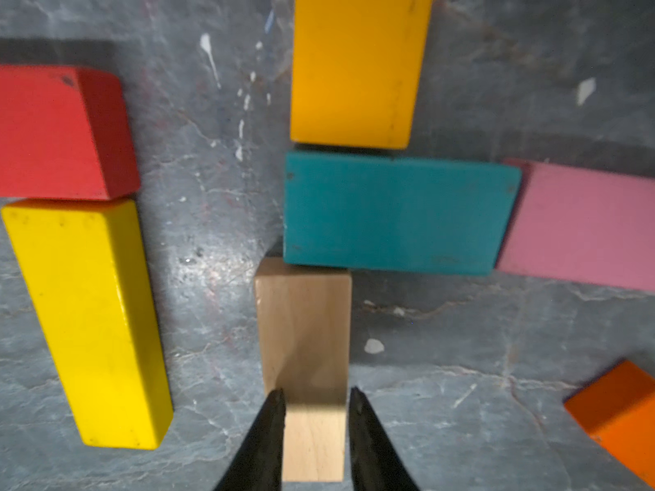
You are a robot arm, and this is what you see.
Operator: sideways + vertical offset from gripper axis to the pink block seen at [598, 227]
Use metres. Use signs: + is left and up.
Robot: -0.074, 0.058
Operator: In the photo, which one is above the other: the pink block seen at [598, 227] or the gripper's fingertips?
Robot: The pink block seen at [598, 227].
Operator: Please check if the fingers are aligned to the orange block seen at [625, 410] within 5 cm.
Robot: No.
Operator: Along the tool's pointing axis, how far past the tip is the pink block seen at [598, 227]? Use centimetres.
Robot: 0.7
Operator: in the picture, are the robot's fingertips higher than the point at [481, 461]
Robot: Yes.
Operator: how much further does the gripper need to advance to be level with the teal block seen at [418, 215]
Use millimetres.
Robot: 7
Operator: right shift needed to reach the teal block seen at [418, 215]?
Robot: Yes.
